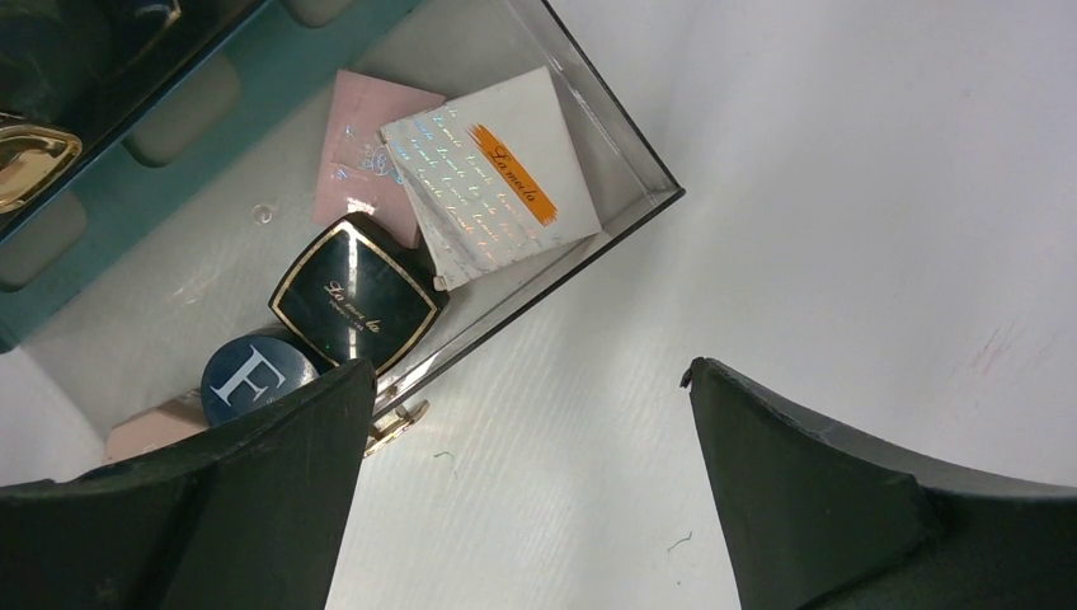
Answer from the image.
**Question:** If the left and right halves of the photo were swapped, would the pink square end up in the right half?
[A] no [B] yes
**Answer:** B

**Question:** A scan reads the image's pixels row by row starting from the bottom. Which does it reach first, the pink square or the black square compact?
[A] the black square compact [B] the pink square
**Answer:** A

**Question:** A graduated filter darkens the photo progressively toward its bottom edge. Which of the pink square or the black square compact gets darkened more?
[A] the pink square [B] the black square compact
**Answer:** B

